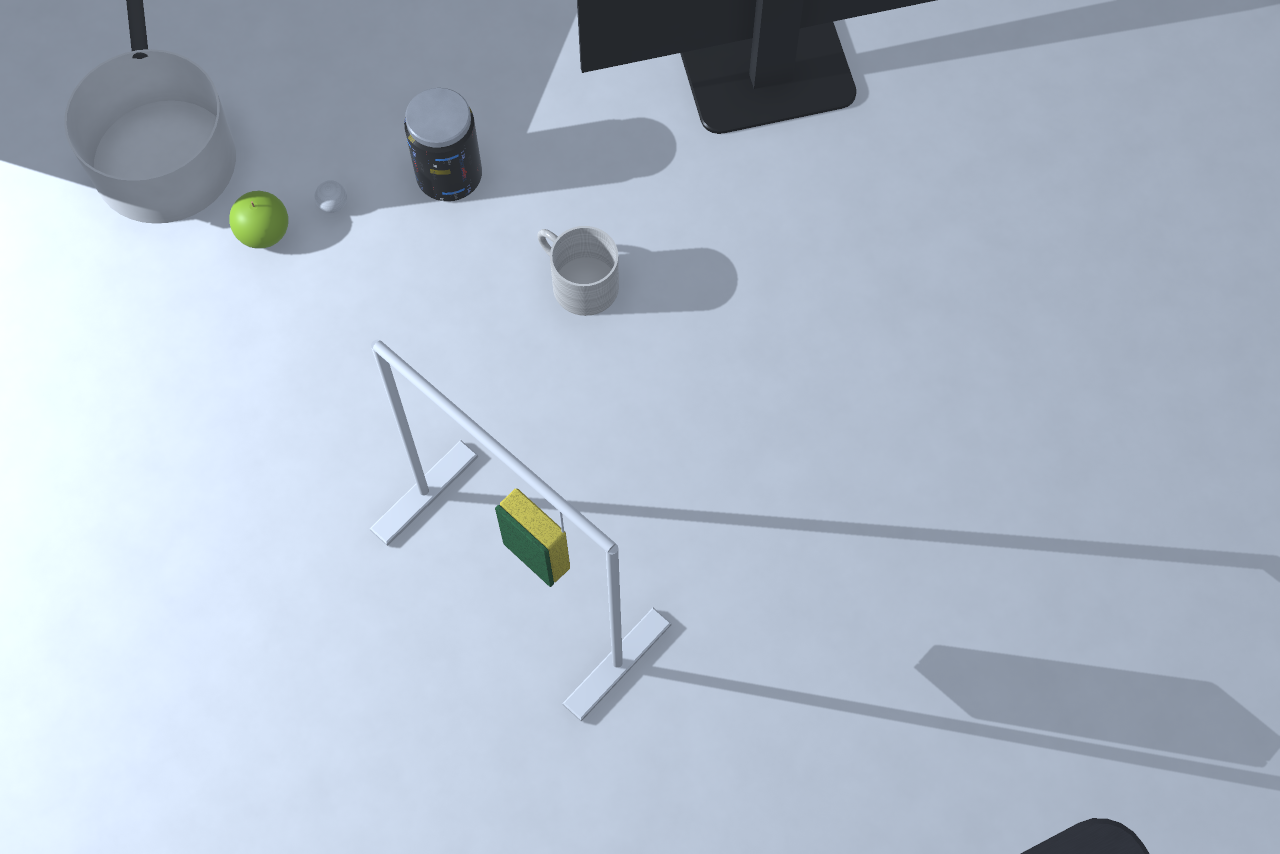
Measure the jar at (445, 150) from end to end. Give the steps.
Physical span: about 15.7 cm
Edges: (431, 88), (456, 199)
Span in the image = sqrt((456 - 431)^2 + (199 - 88)^2) = 114 px
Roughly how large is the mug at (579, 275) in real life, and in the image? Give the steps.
Physical span: about 11.3 cm
Edges: (576, 227), (583, 315)
Span in the image = sqrt((583 - 576)^2 + (315 - 227)^2) = 88 px
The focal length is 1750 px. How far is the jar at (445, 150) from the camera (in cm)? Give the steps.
Depth = focal length * physical span / span in the image = 1750 * 15.7 / 114 = 241.0 cm
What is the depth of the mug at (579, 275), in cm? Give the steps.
Depth = focal length * physical span / span in the image = 1750 * 11.3 / 88 = 224.7 cm
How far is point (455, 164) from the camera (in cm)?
226.2
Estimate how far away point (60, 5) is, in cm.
247.2
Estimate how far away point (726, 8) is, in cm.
226.5
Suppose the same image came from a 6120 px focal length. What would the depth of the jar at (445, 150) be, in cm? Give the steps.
Depth = focal length * physical span / span in the image = 6120 * 15.7 / 114 = 842.8 cm
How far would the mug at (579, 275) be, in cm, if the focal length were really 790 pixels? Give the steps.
Depth = focal length * physical span / span in the image = 790 * 11.3 / 88 = 101.4 cm
